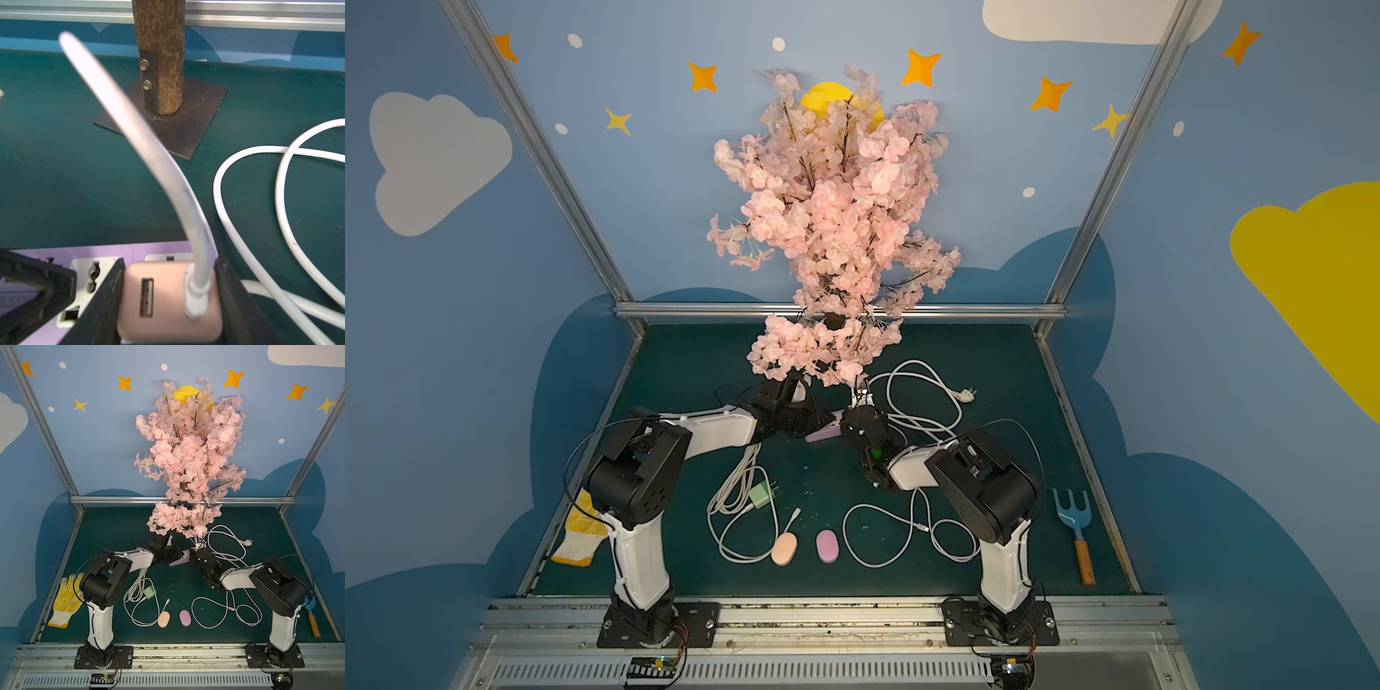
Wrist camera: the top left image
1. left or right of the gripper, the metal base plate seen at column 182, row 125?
Right, as far as I can tell.
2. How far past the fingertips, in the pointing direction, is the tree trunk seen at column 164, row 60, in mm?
I'd say 171 mm.
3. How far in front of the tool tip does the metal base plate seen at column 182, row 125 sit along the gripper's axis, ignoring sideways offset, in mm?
Around 162 mm forward.
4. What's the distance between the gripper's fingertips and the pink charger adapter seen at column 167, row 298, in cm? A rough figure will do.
About 2 cm.
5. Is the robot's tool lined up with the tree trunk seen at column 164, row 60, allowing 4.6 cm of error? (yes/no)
No
